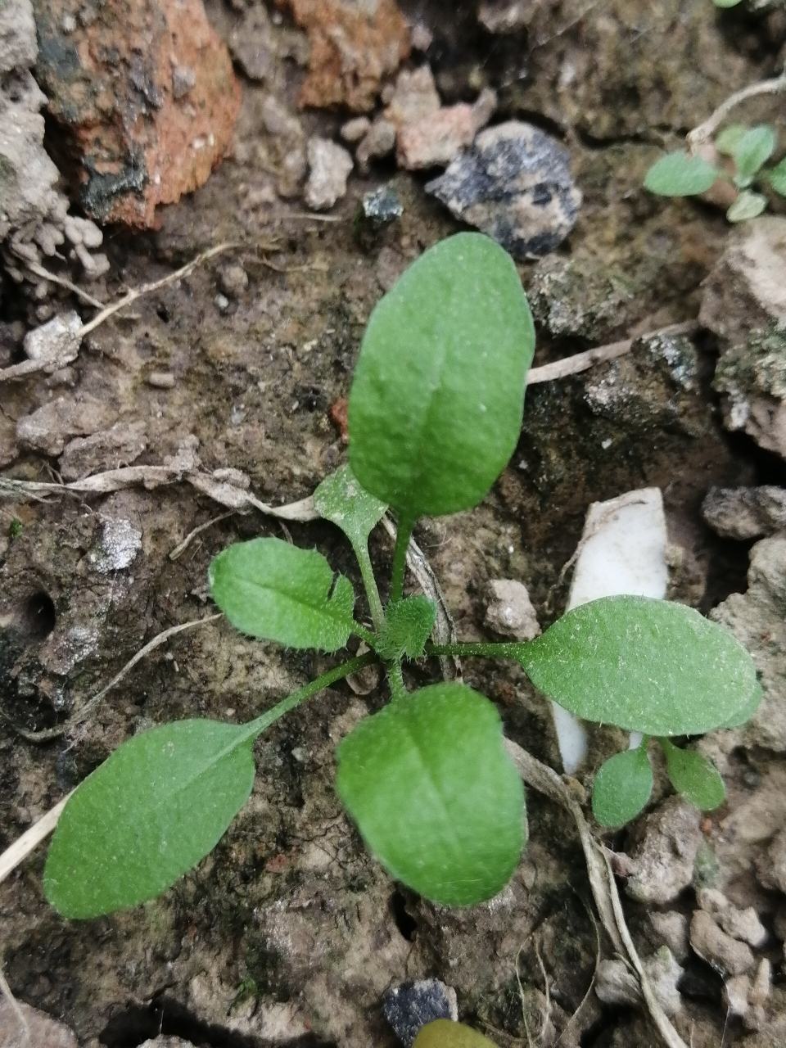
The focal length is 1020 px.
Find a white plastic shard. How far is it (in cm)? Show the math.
Location: (614, 573)
Opposite edges: (564, 768), (639, 490)
Span in pixels = sqrt((639 - 564)**2 + (768 - 490)**2) = 288 px
Real span ~ 2.2 cm
Depth = focal length * real span / span in pixels = 1020 * 2.2 / 288 = 7.8 cm
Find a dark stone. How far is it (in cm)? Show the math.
Location: (512, 189)
Opposite edges: (456, 158), (575, 223)
Span in pixels = sqrt((575 - 456)**2 + (223 - 158)**2) = 136 px
Real span ~ 1.1 cm
Depth = focal length * real span / span in pixels = 1020 * 1.1 / 136 = 8.2 cm
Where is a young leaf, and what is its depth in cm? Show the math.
Location: (441, 380)
Opposite edges: (408, 517), (477, 232)
Span in pixels = sqrt((477 - 408)**2 + (517 - 232)**2) = 293 px
Real span ~ 1.8 cm
Depth = focal length * real span / span in pixels = 1020 * 1.8 / 293 = 6.3 cm
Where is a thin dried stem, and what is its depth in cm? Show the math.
Location: (601, 354)
Opposite edges: (527, 378), (697, 322)
Span in pixels = sqrt((697 - 527)**2 + (378 - 322)**2) = 179 px
Real span ~ 1.4 cm
Depth = focal length * real span / span in pixels = 1020 * 1.4 / 179 = 8.0 cm
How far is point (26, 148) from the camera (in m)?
0.073
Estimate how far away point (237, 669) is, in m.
0.076
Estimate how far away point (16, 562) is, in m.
0.074
